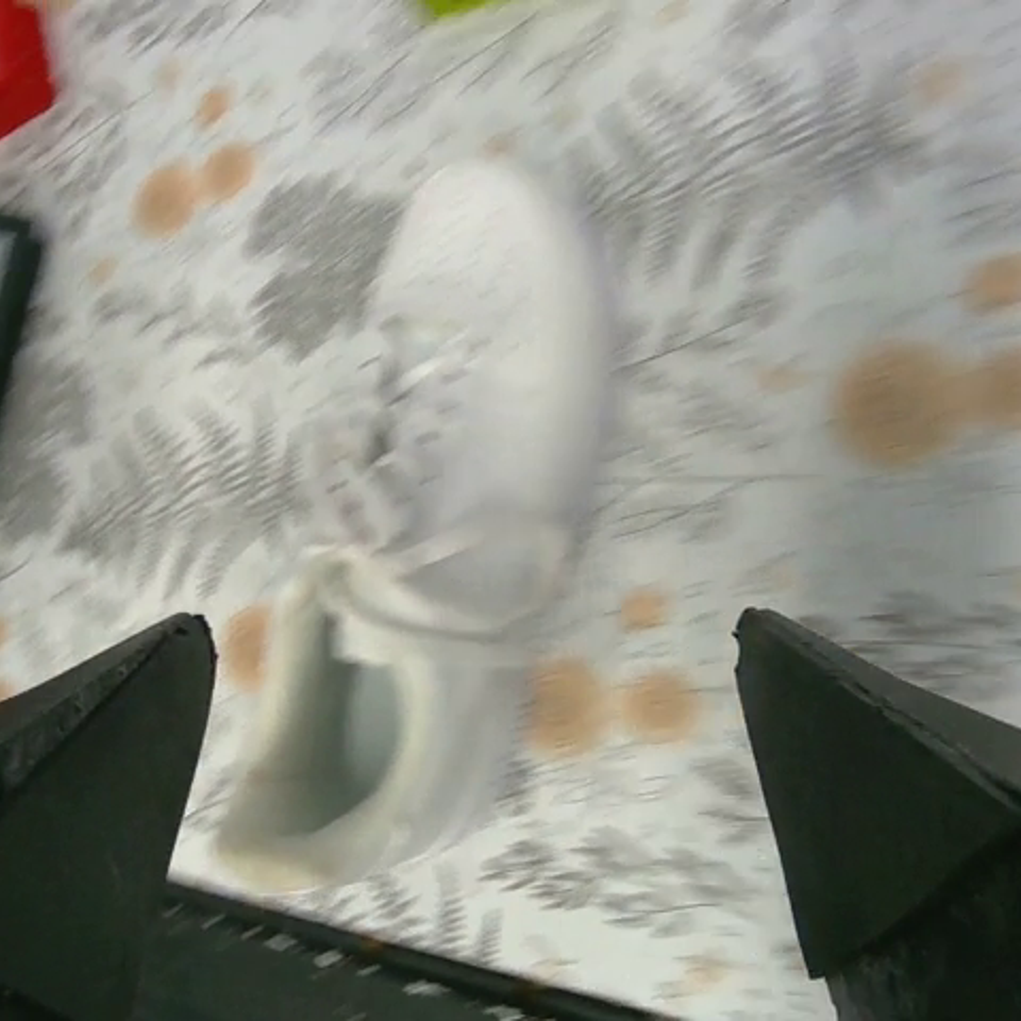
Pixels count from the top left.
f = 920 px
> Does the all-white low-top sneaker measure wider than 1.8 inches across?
yes
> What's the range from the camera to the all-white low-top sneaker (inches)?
13.3 inches
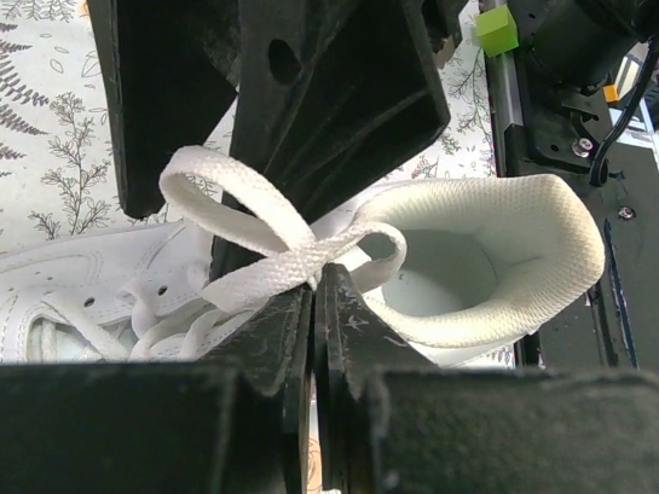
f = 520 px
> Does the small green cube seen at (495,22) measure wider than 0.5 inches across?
yes
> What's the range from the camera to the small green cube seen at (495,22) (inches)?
15.9 inches
